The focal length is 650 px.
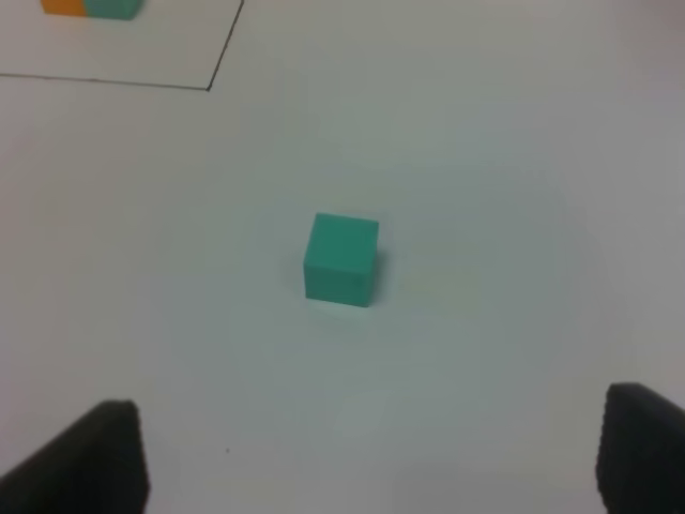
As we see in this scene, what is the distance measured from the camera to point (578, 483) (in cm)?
35.1

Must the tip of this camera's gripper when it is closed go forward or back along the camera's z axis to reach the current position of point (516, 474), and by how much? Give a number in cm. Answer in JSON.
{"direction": "forward", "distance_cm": 23.3}

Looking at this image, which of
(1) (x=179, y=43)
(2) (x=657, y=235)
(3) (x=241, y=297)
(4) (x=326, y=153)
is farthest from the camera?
(1) (x=179, y=43)

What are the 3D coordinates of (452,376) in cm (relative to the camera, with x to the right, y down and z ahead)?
(6.4, 7.0, 38.7)

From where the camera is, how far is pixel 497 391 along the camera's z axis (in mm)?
382

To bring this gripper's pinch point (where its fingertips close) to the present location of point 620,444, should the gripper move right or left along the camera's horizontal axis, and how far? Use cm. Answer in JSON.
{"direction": "right", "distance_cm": 4.4}

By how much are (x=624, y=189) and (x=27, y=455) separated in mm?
428

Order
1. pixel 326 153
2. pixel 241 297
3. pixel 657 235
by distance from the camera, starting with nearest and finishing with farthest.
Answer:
pixel 241 297, pixel 657 235, pixel 326 153

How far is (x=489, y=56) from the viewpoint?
57.8cm

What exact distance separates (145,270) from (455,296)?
20.3 centimetres

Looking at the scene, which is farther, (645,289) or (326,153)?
(326,153)

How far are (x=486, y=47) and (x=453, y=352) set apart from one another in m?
0.315

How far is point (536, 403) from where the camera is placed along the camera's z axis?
378 mm

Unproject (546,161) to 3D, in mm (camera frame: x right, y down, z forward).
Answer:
(154, -74, 500)

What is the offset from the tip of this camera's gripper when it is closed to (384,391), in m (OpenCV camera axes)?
(0.021, 0.048, 0.261)

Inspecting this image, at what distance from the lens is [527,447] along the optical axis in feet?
1.188

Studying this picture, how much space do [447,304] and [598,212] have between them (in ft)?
0.461

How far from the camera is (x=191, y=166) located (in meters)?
0.488

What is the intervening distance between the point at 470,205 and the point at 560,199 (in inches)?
2.60

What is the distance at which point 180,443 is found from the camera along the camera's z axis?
36.0 centimetres

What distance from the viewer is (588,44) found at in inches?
23.25

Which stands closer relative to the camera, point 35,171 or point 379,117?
point 35,171

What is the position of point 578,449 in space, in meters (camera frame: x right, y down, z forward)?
(0.129, 0.105, 0.362)

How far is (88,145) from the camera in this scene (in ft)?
1.636

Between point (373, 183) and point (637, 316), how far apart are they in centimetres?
19.9

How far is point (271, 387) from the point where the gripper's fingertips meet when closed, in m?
0.269
